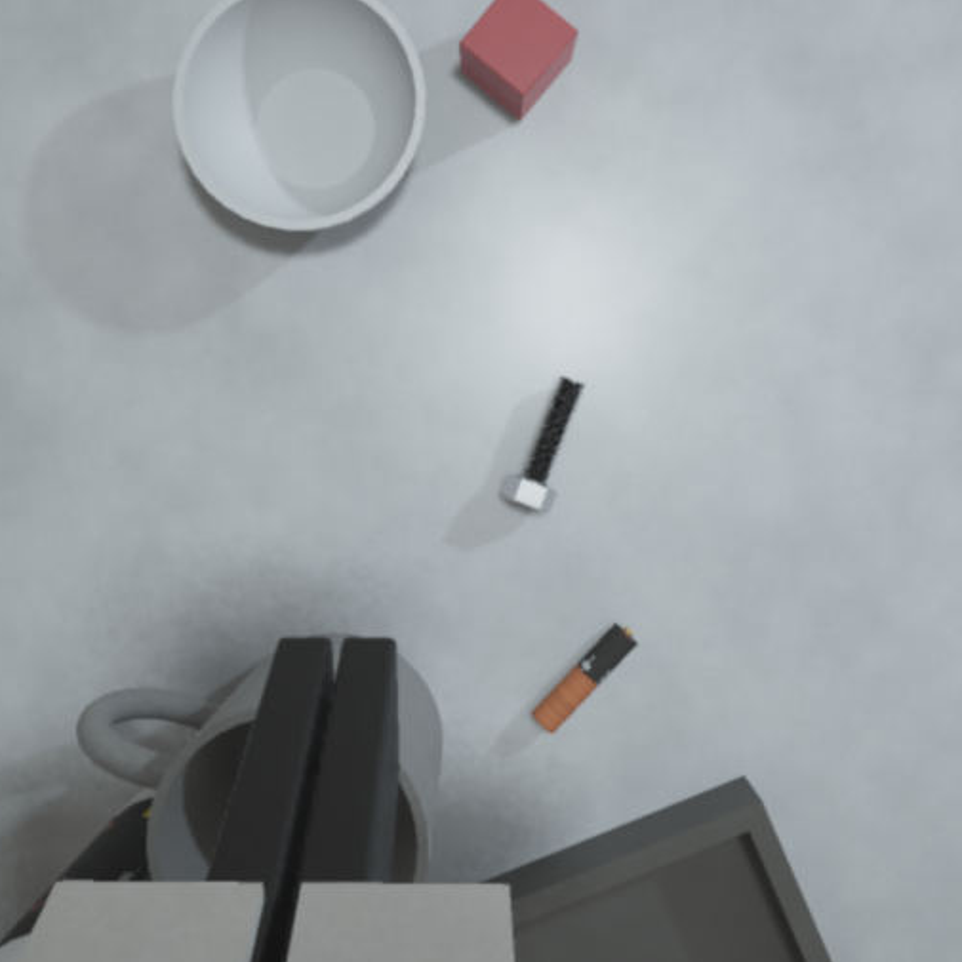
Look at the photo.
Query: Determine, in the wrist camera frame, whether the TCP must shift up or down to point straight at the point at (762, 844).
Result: Down.
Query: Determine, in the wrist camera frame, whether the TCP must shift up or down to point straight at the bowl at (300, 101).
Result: Up.
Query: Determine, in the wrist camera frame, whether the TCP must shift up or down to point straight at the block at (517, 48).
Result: Up.
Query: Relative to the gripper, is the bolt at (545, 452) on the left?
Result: No.
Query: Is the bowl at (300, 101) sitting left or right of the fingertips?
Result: Left.
